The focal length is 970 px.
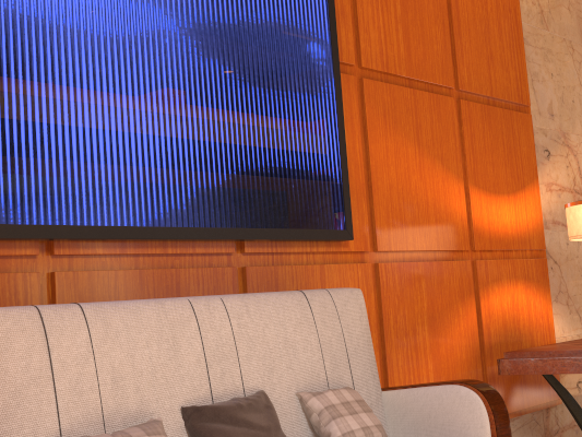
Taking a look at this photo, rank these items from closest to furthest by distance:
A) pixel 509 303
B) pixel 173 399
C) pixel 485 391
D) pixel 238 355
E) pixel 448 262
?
pixel 173 399 < pixel 238 355 < pixel 485 391 < pixel 448 262 < pixel 509 303

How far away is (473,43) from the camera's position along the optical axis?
16.1 feet

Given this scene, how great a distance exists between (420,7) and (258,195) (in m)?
1.60

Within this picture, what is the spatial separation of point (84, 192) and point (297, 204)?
3.18ft

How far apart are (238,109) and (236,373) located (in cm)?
99

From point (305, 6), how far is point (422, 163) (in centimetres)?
100

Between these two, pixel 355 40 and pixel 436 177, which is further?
pixel 436 177

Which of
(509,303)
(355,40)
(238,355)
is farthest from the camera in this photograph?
(509,303)

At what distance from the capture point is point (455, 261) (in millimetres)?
4535

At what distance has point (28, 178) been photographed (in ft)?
9.14

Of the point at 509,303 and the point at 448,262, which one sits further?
the point at 509,303

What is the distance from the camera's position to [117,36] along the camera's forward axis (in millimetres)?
3084

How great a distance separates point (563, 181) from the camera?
5.62 m

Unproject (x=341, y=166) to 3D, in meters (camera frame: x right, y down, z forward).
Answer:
(0.20, -0.21, 3.87)

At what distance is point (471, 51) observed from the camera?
4.88 metres

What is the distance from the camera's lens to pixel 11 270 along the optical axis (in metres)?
2.80

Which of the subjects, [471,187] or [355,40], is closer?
[355,40]

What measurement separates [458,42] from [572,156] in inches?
54.5

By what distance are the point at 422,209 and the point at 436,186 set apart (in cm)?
18

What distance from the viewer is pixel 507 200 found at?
16.3 ft

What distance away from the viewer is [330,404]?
309 cm

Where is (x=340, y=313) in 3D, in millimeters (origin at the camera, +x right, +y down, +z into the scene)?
(173, 330, 3404)

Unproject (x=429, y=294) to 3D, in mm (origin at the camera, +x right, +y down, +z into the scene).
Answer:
(623, 340, 4337)
